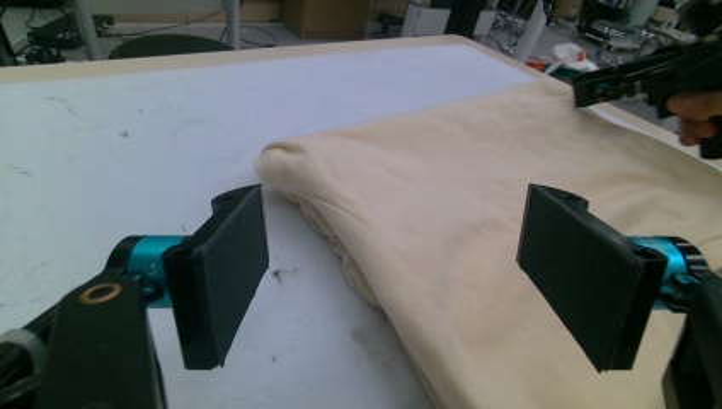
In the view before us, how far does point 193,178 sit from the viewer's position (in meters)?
0.23

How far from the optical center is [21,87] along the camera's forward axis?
0.26 meters

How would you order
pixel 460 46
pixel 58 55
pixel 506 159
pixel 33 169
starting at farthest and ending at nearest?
1. pixel 58 55
2. pixel 460 46
3. pixel 506 159
4. pixel 33 169

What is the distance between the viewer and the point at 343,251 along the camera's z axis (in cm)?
19.9

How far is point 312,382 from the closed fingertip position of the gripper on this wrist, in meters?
0.08

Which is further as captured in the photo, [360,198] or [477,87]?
[477,87]

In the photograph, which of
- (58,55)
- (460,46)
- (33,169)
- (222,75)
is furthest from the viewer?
(58,55)

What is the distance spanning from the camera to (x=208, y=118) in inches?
11.02

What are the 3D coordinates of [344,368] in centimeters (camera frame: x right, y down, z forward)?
(-0.6, 7.0, 15.5)

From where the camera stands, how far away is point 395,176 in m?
0.25

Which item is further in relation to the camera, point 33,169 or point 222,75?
point 222,75

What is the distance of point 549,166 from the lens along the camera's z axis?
12.41 inches

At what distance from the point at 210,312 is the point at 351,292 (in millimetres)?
118

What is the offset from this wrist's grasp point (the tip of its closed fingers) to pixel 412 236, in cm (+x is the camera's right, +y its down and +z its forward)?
(1.9, 1.2, 9.5)

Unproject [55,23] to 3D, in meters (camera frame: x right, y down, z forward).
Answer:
(-1.362, -0.807, 1.640)

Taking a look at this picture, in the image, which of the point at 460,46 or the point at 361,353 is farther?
the point at 460,46

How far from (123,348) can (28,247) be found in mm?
167

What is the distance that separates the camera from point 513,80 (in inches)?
20.16

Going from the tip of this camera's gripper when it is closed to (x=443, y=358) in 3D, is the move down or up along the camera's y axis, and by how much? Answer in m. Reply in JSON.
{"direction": "down", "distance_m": 0.056}

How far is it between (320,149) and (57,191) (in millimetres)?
147

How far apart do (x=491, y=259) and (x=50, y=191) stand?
247 millimetres

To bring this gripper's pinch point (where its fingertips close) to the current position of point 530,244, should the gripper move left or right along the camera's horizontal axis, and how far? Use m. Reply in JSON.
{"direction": "right", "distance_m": 0.036}

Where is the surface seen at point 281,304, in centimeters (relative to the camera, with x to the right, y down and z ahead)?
(-3.6, 4.7, 17.1)

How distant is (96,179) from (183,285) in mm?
184

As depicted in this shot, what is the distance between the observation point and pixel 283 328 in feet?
0.53

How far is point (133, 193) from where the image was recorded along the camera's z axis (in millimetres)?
206

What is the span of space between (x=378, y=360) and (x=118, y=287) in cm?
12.2
